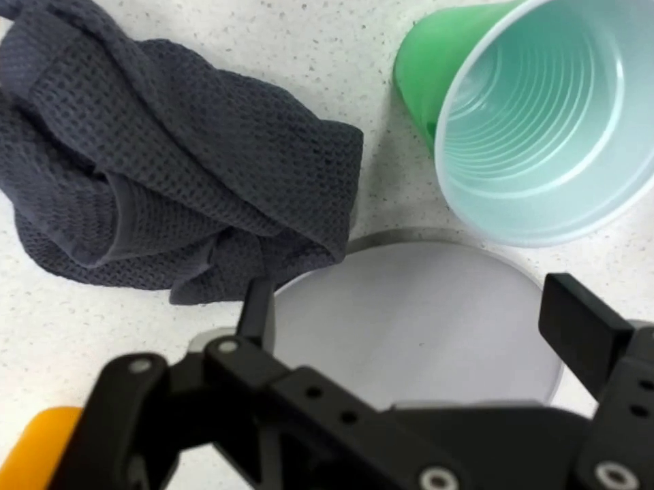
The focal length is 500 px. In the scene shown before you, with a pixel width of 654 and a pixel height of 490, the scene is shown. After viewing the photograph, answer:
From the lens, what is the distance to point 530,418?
9.1cm

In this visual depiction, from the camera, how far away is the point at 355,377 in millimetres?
374

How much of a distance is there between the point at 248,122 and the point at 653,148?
6.58 inches

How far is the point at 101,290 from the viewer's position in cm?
30.7

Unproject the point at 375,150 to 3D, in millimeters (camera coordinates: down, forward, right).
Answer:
(-55, 289, 28)

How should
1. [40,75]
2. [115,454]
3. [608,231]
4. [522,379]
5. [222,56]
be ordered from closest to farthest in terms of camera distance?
[115,454] < [40,75] < [222,56] < [608,231] < [522,379]

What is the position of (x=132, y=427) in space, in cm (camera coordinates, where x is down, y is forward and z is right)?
(3.2, 8.7, -3.4)

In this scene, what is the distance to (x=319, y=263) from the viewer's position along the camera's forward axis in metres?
0.291

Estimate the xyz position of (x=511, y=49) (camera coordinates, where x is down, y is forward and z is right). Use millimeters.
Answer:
(-99, 252, 93)

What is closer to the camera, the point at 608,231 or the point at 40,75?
the point at 40,75

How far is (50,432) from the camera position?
1.074 ft

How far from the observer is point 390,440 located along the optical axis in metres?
0.077

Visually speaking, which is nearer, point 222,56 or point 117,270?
point 222,56

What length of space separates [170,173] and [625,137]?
18.2 cm

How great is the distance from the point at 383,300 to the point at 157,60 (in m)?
0.204

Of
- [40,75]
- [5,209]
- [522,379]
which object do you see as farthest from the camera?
[522,379]

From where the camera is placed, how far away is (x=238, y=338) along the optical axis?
11.5 centimetres

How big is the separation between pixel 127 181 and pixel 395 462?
6.57 inches

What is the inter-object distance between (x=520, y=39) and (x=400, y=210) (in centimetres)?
11.5

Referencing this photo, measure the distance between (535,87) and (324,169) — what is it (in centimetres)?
11.0

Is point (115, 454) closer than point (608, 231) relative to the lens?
Yes

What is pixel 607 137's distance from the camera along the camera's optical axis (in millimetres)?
206

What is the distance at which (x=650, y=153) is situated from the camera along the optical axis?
0.190 m
